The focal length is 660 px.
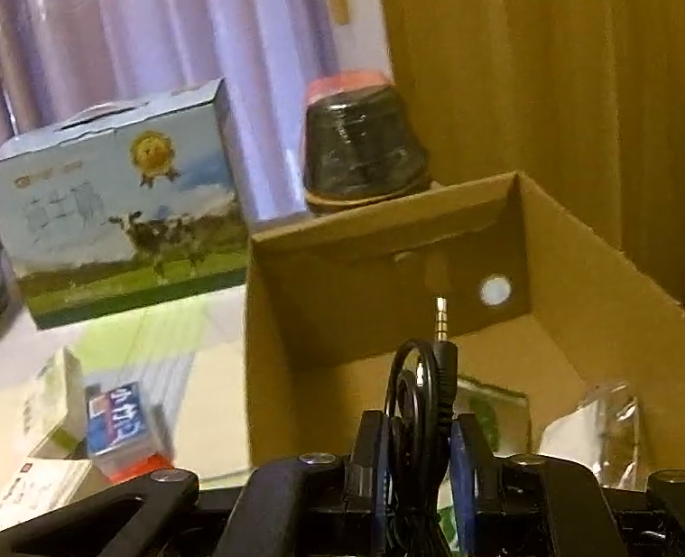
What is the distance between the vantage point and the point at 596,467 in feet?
1.088

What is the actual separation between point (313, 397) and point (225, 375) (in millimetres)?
97

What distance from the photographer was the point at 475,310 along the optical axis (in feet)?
1.755

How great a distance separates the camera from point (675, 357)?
0.306 m

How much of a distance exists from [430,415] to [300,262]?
37.2cm

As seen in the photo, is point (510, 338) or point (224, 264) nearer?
point (510, 338)

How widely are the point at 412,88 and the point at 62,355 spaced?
507mm

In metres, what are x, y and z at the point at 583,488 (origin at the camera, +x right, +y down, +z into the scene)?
(0.032, 0.029, 0.084)

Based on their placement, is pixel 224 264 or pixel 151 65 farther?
pixel 151 65

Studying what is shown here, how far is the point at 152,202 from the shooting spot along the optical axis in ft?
2.159

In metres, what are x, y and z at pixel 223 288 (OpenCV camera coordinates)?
(-0.126, 0.011, 0.709)

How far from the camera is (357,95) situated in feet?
2.030

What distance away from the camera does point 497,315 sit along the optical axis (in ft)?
1.776

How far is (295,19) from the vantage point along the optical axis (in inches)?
57.77

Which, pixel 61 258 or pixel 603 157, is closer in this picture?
pixel 61 258

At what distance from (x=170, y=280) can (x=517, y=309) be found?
36.1 cm

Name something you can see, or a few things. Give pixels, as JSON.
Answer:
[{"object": "floppy coiled cable", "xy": [416, 457]}]

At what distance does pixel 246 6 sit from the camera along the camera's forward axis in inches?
56.93
